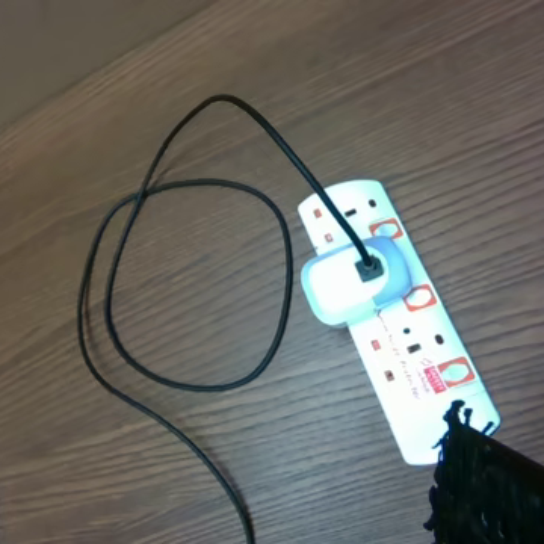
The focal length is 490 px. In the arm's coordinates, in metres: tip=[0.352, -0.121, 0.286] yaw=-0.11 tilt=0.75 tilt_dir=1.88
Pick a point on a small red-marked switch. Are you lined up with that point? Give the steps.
Small red-marked switch: pixel (420, 296)
Spot straight below the gripper: (350, 408)
Gap right in the picture ≈ 0.054 m
Gap up in the picture ≈ 0.076 m
Picture right, in the arm's axes = (cos(yaw), sin(yaw)) = (cos(-0.11), sin(-0.11)) = (0.994, -0.110)
Picture up, in the arm's axes = (-sin(yaw), cos(yaw)) = (0.110, 0.994)
Move = gap right * picture right + gap up * picture up = 0.054 * (0.994, -0.110) + 0.076 * (0.110, 0.994) = (0.062, 0.070) m
Target = tip + move = (0.352, -0.121) + (0.062, 0.070) = (0.414, -0.051) m
Length of the move = sqrt(0.062^2 + 0.070^2) = 0.094 m
Lined up (within 0.02 m)? 0.094 >= 0.02, so no
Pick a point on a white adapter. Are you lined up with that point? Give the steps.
White adapter: pixel (334, 287)
Spot straight below the gripper: (350, 408)
Gap right in the picture ≈ -0.001 m
Gap up in the picture ≈ 0.080 m
Picture right, in the arm's axes = (cos(yaw), sin(yaw)) = (cos(-0.11), sin(-0.11)) = (0.994, -0.110)
Picture up, in the arm's axes = (-sin(yaw), cos(yaw)) = (0.110, 0.994)
Move = gap right * picture right + gap up * picture up = -0.001 * (0.994, -0.110) + 0.080 * (0.110, 0.994) = (0.008, 0.080) m
Target = tip + move = (0.352, -0.121) + (0.008, 0.080) = (0.360, -0.041) m
Length of the move = sqrt(0.008^2 + 0.080^2) = 0.080 m
Lined up (within 0.02 m)? 0.080 >= 0.02, so no
